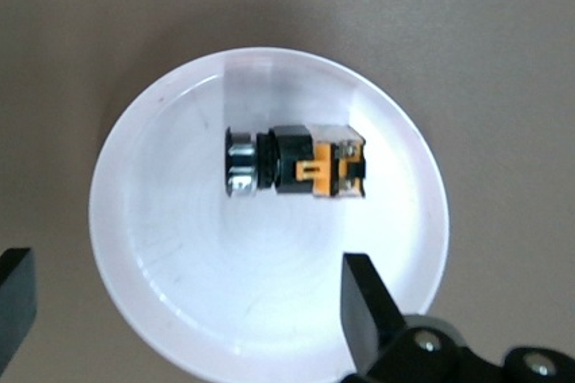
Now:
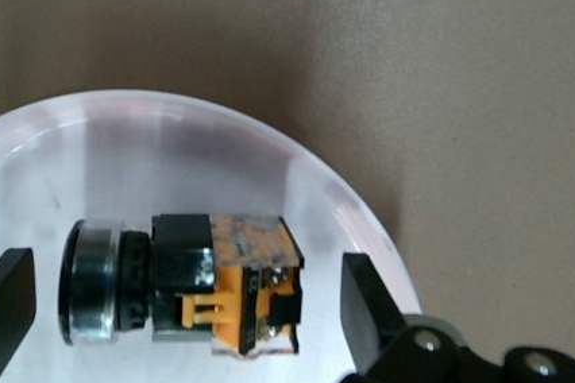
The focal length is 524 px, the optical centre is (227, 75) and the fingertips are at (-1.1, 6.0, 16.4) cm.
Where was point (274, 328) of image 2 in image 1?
[350, 182]
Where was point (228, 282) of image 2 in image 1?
[322, 154]
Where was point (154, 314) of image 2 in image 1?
[280, 175]
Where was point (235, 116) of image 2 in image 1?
[319, 60]
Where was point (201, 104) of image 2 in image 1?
[298, 54]
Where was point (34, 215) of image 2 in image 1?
[192, 132]
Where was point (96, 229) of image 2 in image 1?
[239, 132]
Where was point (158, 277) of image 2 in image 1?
[281, 152]
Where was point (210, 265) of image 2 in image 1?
[311, 145]
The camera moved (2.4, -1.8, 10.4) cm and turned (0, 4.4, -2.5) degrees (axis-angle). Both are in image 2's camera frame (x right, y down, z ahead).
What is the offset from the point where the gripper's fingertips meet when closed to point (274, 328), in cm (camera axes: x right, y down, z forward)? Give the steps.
Match in image 1: (350, 182)
Lens distortion: small
With the camera's turn undone = (350, 182) rotated by (0, -4.4, 2.5) degrees = (304, 185)
Parallax in y = 185 − 328 = -143 px
Pixels from centre = 185 − 75 = 110 px
Depth = (focal length × move down − pixels from centre × move ahead) ÷ parallax = (524 × (-1.8) − 110 × 10.4) ÷ (-143) = (-943.2 − 1144) ÷ (-143) = -2087.2 ÷ (-143) = 14.6 cm
Right of the camera = (x − centre x) × depth ÷ focal length = (274 − 227) × 14.6 ÷ 524 = 1.3 cm
Down from the camera = (y − centre y) × depth ÷ focal length = (328 − 75) × 14.6 ÷ 524 = 7.0 cm
From the fingertips = (right, down, depth) − fingertips = (1.3, 7.0, 14.6) − (-1.1, 6.0, 16.4) = (2.4, 1.0, -1.8) cm
Would the fingertips close on that exact spot? maybe
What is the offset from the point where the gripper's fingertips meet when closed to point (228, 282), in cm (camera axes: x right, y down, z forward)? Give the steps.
Match in image 1: (322, 154)
Lens distortion: small
With the camera's turn undone = (322, 154) rotated by (0, -4.4, 2.5) degrees = (277, 156)
Parallax in y = 156 − 282 = -126 px
Pixels from centre = 156 − 75 = 81 px
Depth = (focal length × move down − pixels from centre × move ahead) ÷ parallax = (524 × (-1.8) − 81 × 10.4) ÷ (-126) = (-943.2 − 842.4) ÷ (-126) = -1785.6 ÷ (-126) = 14.2 cm
Right of the camera = (x − centre x) × depth ÷ focal length = (228 − 227) × 14.2 ÷ 524 = 0.0 cm
Down from the camera = (y − centre y) × depth ÷ focal length = (282 − 75) × 14.2 ÷ 524 = 5.6 cm
From the fingertips = (right, down, depth) − fingertips = (0.0, 5.6, 14.2) − (-1.1, 6.0, 16.4) = (1.1, -0.4, -2.2) cm
Would the fingertips close on that exact spot? yes
